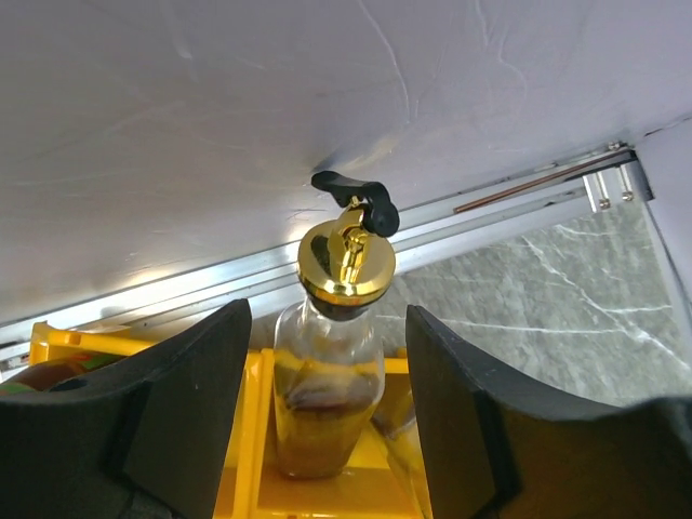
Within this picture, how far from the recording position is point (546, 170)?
43.6cm

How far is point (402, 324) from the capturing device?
0.388m

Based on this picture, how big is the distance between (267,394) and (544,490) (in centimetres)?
25.5

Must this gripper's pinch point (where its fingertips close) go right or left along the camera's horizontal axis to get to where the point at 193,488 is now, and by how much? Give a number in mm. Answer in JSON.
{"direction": "left", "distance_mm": 29}

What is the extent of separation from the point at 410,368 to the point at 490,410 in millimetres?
73

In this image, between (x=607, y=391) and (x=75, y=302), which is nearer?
(x=75, y=302)

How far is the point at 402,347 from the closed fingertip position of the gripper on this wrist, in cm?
24.5

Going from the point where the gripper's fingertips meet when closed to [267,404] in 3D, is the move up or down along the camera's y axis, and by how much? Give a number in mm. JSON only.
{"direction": "down", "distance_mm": 81}

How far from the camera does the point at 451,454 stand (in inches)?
3.44

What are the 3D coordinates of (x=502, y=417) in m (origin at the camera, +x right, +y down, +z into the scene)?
(0.023, 0.022, 0.060)

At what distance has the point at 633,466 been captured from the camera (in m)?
0.039

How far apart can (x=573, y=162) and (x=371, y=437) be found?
0.345m

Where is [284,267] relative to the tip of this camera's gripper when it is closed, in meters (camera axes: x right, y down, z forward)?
(-0.049, -0.013, 0.245)

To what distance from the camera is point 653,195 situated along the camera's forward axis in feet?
1.443

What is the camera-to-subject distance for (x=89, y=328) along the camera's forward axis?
1.222 ft

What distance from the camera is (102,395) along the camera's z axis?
6.7 centimetres

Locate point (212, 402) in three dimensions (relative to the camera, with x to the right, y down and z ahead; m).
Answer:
(-0.034, 0.036, 0.109)

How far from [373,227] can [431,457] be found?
65mm

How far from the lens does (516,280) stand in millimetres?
408

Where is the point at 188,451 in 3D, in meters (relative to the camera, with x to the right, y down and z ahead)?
(-0.034, 0.042, 0.093)

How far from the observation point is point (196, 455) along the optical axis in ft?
0.321

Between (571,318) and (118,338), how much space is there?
1.308ft

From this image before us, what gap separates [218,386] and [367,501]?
0.253m

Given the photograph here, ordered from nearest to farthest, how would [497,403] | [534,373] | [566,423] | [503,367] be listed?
[566,423] → [497,403] → [503,367] → [534,373]

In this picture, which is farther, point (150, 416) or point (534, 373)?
point (534, 373)

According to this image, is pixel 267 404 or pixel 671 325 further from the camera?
pixel 671 325

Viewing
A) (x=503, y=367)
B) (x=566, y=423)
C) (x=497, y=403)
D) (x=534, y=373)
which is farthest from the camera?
(x=534, y=373)
